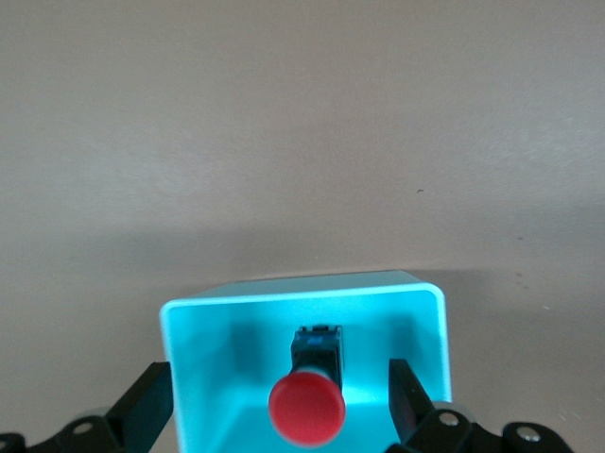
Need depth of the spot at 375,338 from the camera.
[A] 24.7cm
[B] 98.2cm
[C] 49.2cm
[A] 24.7cm

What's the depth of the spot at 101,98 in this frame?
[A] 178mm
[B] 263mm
[B] 263mm

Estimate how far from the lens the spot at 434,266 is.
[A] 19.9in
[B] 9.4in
[B] 9.4in

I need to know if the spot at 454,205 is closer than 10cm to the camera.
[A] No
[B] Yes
[A] No

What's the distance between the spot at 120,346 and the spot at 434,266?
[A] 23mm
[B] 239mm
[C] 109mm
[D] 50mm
[B] 239mm

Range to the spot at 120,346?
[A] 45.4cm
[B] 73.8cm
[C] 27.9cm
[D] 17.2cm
[C] 27.9cm

